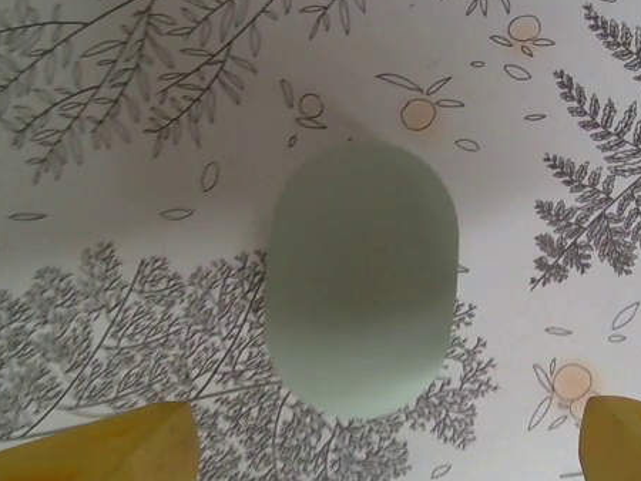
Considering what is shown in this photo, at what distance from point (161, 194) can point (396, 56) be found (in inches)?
2.67

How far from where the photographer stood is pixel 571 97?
0.13m

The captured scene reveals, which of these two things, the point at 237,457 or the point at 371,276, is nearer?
the point at 371,276

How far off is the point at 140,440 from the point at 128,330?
0.241 feet

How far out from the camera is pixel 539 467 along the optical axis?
0.14 metres

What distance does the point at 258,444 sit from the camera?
147 mm

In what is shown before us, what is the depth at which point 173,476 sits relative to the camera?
0.09m

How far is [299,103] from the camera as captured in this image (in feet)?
0.45

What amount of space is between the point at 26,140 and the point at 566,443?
0.518 feet

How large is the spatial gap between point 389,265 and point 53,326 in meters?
0.09

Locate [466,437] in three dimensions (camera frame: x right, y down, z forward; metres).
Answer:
(0.038, 0.051, 0.143)

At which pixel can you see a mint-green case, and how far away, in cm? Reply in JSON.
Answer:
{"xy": [362, 279], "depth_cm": 11.6}

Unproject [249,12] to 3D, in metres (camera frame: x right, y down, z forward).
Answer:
(-0.017, -0.056, 0.137)

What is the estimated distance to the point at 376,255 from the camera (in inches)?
4.56

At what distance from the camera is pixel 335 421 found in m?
0.14

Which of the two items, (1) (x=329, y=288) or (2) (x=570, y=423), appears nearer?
(1) (x=329, y=288)

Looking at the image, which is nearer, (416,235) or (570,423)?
(416,235)

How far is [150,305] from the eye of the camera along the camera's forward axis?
145 mm
